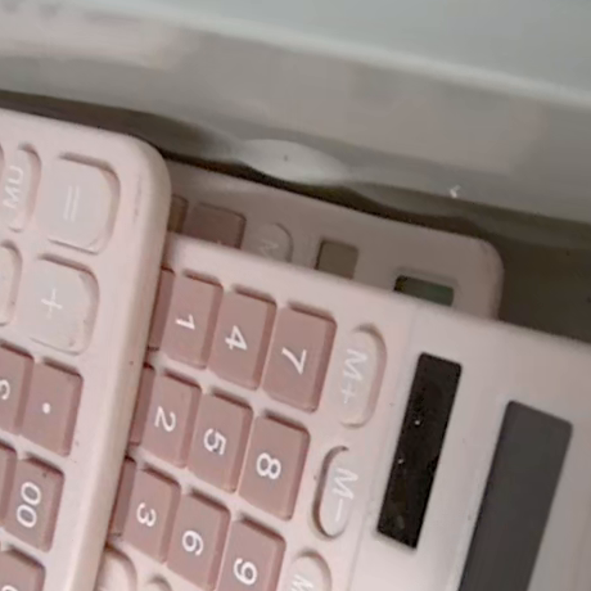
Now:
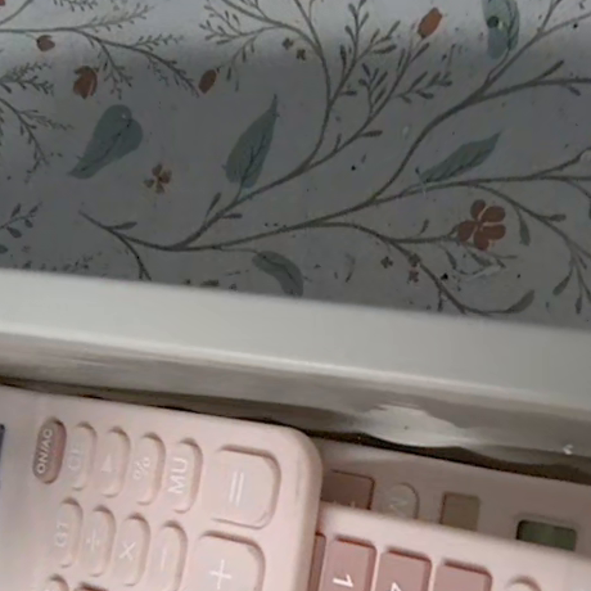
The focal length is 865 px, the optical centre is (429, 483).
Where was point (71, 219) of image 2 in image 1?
out of view
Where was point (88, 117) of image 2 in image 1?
out of view
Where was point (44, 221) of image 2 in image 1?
out of view
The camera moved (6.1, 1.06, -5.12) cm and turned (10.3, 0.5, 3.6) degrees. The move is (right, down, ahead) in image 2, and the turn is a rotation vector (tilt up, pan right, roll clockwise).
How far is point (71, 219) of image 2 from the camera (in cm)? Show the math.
Match in image 1: out of view, so can't triangulate
Depth by eye ≈ 33.4 cm
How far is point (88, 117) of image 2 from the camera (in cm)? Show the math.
Match in image 1: out of view, so can't triangulate
Depth by eye ≈ 33.2 cm
